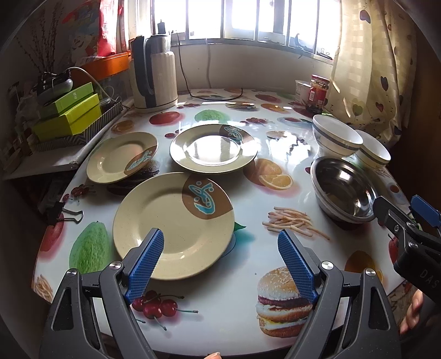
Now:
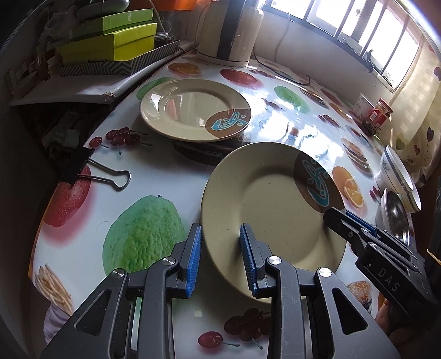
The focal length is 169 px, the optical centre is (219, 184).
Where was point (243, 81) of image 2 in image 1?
[167, 120]
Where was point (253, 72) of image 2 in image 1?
[180, 107]
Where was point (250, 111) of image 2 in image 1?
[156, 146]
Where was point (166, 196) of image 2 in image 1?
[101, 220]
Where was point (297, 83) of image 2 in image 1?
[226, 100]
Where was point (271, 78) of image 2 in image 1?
[197, 106]
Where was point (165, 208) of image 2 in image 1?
[99, 227]
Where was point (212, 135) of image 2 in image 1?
[125, 174]
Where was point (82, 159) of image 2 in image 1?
[58, 209]
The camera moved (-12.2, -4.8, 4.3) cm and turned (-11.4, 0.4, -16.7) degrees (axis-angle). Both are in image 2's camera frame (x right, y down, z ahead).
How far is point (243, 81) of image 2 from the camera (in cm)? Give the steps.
Match in image 1: (167, 120)
Lens distortion: too large to triangulate
Depth by eye: about 30.3 cm
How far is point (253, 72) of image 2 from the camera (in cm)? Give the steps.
Match in image 1: (180, 107)
Lens distortion: too large to triangulate
Depth by eye: about 35.2 cm
